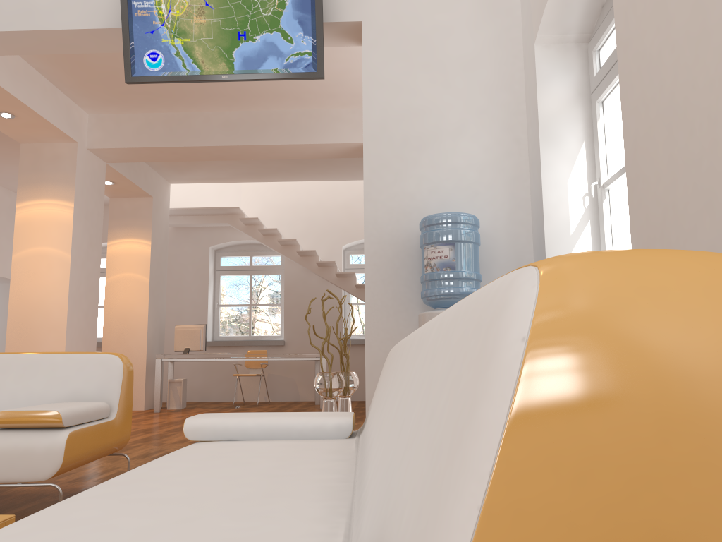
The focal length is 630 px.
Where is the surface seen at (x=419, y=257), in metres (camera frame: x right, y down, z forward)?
(0.39, -0.09, 4.16)

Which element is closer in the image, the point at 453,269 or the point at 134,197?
the point at 453,269

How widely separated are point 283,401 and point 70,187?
16.8 feet

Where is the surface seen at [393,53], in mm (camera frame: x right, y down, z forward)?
(230, -1524, 4382)

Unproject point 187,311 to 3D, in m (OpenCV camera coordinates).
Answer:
(-2.95, 0.69, 10.64)

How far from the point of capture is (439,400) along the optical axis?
46cm

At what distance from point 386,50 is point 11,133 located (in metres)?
4.33

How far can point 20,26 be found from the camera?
4515mm

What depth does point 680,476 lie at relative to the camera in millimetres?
286

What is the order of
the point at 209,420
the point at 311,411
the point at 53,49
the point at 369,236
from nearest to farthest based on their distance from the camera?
the point at 209,420
the point at 369,236
the point at 53,49
the point at 311,411

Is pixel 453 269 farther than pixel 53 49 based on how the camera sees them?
No

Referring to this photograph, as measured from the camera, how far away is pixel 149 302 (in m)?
8.75

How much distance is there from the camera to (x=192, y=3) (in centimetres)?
428

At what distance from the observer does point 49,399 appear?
115 inches

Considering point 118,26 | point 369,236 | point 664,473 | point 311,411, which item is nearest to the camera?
point 664,473

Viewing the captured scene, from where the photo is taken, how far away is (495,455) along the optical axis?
0.29m

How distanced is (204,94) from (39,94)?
1.55 m

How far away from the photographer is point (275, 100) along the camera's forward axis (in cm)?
669

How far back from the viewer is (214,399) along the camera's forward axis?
10407mm

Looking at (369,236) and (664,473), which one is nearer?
(664,473)

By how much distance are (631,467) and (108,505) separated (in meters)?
0.95

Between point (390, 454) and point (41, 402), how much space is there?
272 cm

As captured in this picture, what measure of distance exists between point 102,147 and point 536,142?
500 cm
